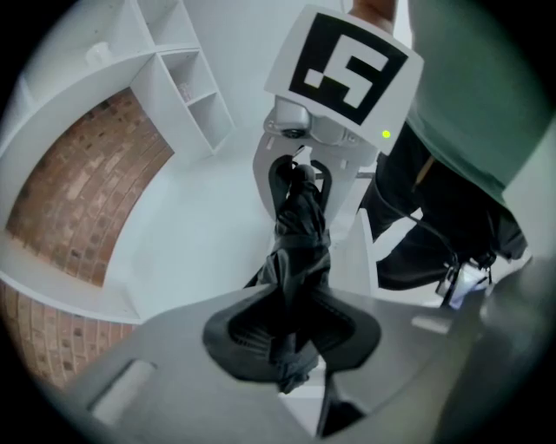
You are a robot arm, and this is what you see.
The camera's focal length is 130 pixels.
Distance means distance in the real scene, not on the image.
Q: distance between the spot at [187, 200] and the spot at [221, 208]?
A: 18.8 centimetres
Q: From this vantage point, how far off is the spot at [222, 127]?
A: 71.5 centimetres
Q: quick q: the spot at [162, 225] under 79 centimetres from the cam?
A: yep
